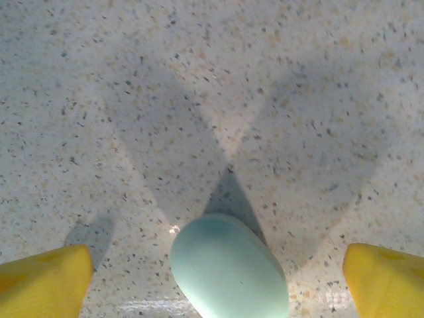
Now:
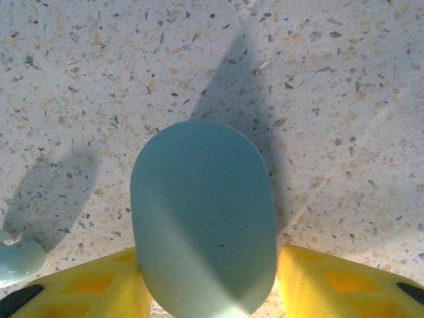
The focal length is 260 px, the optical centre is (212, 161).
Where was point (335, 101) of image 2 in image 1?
[261, 180]
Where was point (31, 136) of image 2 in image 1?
[73, 207]
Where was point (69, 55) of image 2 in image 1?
[96, 155]
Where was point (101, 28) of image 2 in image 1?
[114, 138]
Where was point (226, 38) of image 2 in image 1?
[190, 142]
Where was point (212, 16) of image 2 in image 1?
[181, 129]
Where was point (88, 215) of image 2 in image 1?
[108, 259]
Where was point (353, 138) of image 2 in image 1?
[274, 203]
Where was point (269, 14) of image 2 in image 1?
[215, 126]
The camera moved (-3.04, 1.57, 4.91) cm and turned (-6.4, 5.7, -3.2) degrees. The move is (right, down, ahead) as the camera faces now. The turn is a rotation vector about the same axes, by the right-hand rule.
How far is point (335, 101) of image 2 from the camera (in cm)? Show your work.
In image 1: (261, 180)
Lens distortion: small
Corrected for the turn = (261, 180) rotated by (6.4, -5.7, 3.2) degrees = (234, 153)
Parallax in x = 234 - 335 = -101 px
Pixels from centre = 234 - 212 = 22 px
Depth = (focal length × move right - pixels from centre × move ahead) / parallax = (260 × (-3.04) - 22 × 4.91) / (-101) = (-790.4 - 108.02) / (-101) = -898.42 / (-101) = 8.9 cm
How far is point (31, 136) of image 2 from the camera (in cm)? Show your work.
In image 1: (73, 207)
Lens distortion: small
Corrected for the turn = (73, 207) rotated by (6.4, -5.7, 3.2) degrees = (38, 170)
Parallax in y = 170 - 136 = 34 px
Pixels from centre = 170 - 161 = 9 px
Depth = (focal length × move down - pixels from centre × move ahead) / parallax = (260 × 1.57 - 9 × 4.91) / 34 = (408.2 - 44.19) / 34 = 364.01 / 34 = 10.7 cm
